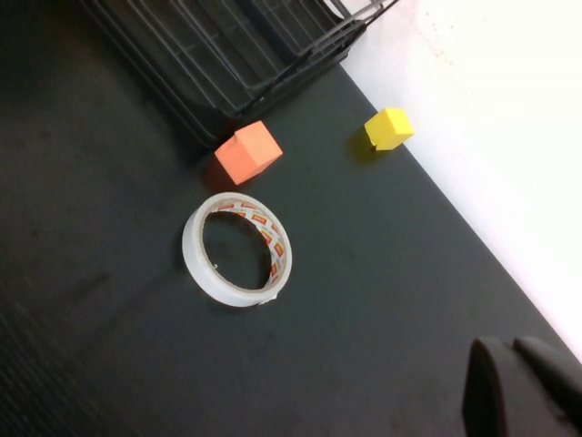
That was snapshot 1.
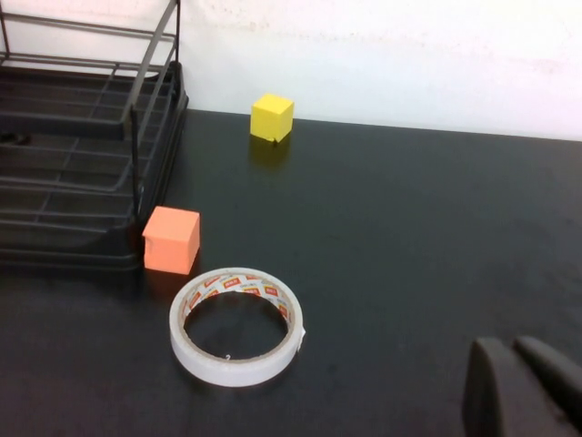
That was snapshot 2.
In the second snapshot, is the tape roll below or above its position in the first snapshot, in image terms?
Below

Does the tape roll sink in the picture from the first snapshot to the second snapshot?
Yes

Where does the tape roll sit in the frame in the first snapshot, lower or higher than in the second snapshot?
Higher

